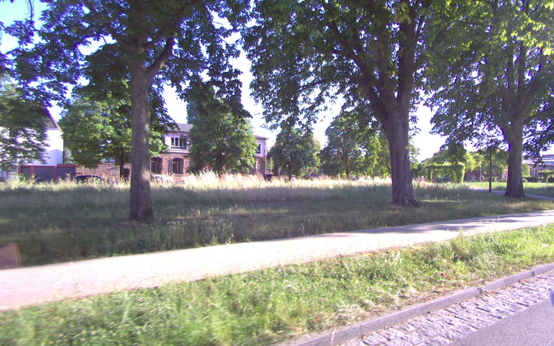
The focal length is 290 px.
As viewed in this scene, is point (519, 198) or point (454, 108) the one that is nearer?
point (519, 198)

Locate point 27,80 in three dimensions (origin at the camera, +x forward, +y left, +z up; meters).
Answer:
(7.62, 6.40, 2.29)

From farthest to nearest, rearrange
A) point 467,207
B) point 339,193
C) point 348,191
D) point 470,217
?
1. point 348,191
2. point 339,193
3. point 467,207
4. point 470,217

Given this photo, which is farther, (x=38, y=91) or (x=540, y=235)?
(x=38, y=91)

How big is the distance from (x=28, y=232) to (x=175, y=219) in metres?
2.85

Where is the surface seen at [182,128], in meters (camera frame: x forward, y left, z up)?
(45.25, 14.47, 6.61)

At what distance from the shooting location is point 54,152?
41.5 meters

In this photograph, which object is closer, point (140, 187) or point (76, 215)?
point (140, 187)

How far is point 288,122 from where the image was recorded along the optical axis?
43.0ft

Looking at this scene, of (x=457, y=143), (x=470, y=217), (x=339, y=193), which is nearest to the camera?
(x=470, y=217)

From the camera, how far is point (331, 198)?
13984 millimetres

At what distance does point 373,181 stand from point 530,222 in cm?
1478

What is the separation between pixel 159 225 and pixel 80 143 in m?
25.6

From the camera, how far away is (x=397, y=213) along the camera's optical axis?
9605mm

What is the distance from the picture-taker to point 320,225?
770 cm

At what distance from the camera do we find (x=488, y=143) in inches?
831

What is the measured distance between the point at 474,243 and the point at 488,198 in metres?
11.7

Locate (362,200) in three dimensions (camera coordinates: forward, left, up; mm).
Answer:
(12433, -3631, -1143)

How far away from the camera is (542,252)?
568 cm

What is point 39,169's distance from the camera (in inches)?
1600

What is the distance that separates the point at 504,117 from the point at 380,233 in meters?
15.0

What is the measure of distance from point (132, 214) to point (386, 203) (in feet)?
29.9

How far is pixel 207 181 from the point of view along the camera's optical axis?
2136cm
